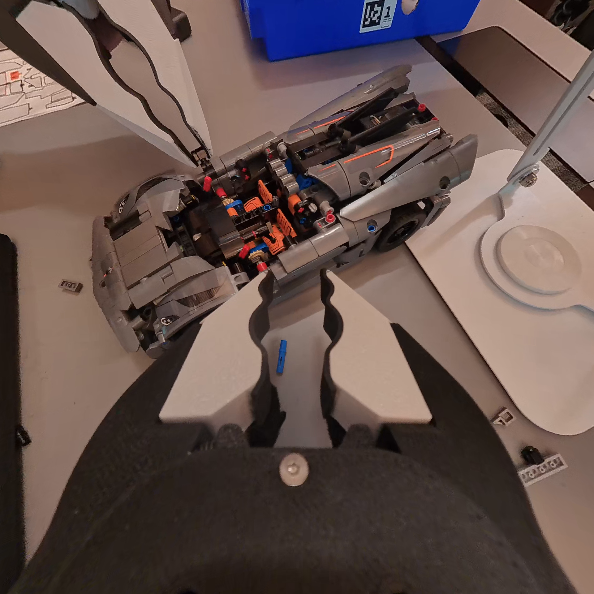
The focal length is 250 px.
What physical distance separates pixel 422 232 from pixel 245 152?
164 mm

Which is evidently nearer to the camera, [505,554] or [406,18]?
[505,554]

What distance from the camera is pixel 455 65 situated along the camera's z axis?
31.0cm

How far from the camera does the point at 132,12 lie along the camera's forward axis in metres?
0.14

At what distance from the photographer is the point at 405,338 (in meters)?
0.09

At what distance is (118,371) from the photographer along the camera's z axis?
7.45 inches

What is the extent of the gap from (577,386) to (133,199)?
0.35m

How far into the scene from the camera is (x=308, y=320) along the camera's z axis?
7.90 inches

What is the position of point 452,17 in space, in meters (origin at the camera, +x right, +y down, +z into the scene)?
(0.196, -0.352, 0.314)

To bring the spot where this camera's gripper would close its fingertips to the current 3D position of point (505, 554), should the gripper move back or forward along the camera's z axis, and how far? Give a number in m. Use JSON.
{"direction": "back", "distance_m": 0.113}

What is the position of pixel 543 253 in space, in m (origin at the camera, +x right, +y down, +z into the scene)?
(0.200, -0.035, 0.202)

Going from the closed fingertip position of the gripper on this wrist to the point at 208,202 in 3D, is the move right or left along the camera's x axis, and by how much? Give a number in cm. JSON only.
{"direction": "left", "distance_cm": 6.6}

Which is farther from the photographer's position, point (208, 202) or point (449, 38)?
point (449, 38)

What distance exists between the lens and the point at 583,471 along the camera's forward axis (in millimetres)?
161

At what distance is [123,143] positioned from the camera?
0.27 m

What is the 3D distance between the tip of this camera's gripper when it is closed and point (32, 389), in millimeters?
217

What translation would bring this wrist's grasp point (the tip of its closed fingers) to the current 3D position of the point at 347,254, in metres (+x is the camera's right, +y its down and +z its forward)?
(0.038, -0.018, 0.037)

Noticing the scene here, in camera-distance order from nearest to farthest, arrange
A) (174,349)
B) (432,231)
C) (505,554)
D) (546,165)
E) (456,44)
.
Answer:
(505,554)
(174,349)
(432,231)
(546,165)
(456,44)

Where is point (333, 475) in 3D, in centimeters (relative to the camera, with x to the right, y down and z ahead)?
(0.7, 3.5, 4.9)

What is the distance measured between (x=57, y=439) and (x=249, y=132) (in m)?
0.32

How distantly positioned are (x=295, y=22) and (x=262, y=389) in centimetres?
40.1

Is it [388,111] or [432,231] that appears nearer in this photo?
[388,111]

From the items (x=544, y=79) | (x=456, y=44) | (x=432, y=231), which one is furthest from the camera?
(x=456, y=44)

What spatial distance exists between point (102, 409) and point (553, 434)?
31.5 cm

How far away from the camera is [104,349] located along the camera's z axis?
0.20m

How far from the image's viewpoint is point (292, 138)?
0.17 metres

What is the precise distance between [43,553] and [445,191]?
233 millimetres
